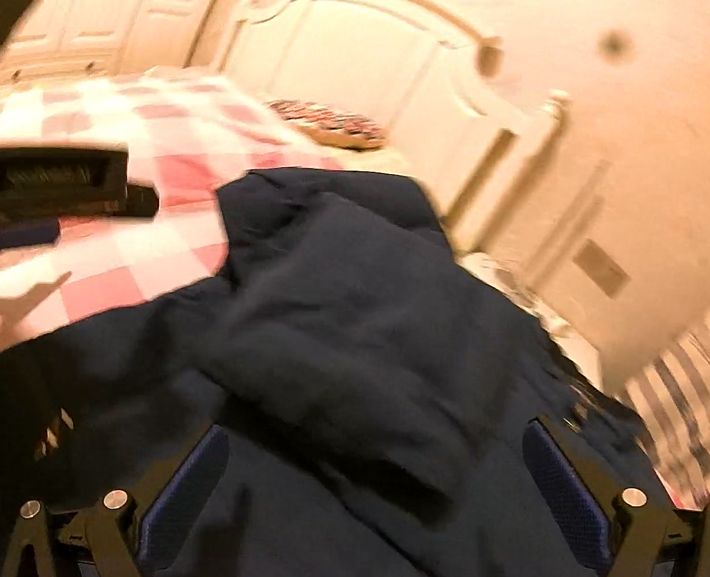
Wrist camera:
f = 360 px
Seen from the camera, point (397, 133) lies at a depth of 41.6 in.
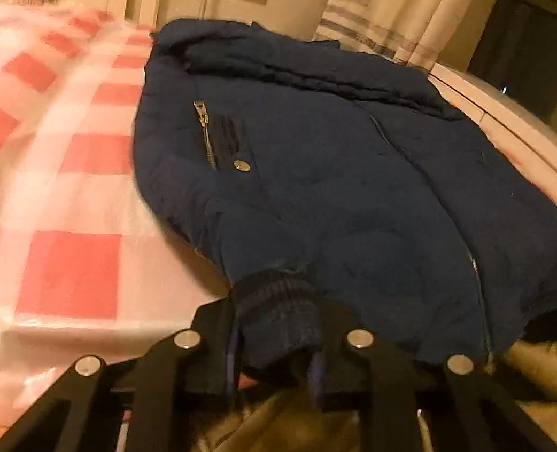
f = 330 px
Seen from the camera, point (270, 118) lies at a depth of 11.2 in.
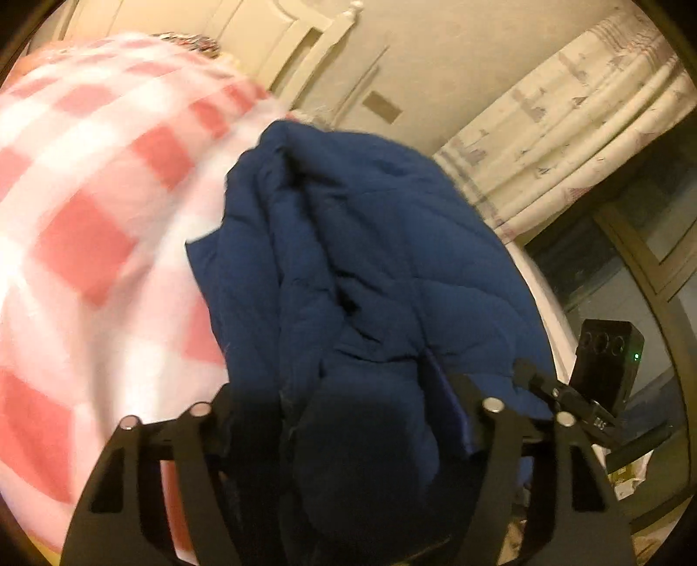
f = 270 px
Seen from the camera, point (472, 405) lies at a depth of 2.9 in.
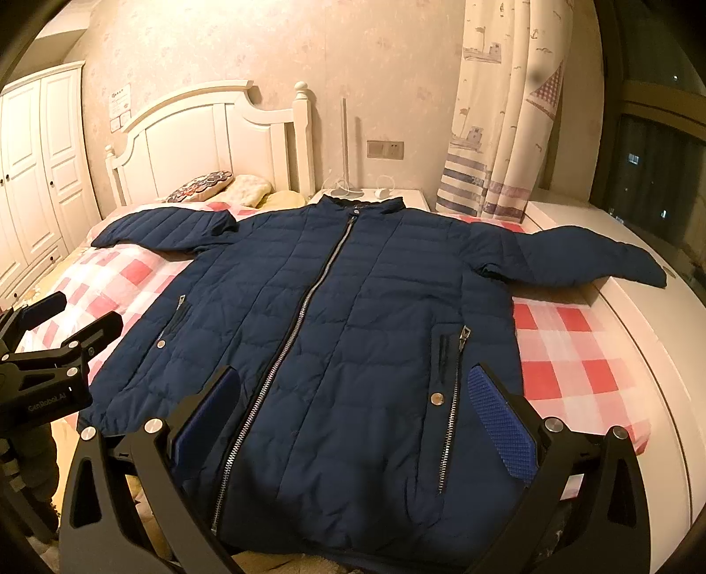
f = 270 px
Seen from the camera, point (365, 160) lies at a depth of 46.9 in.
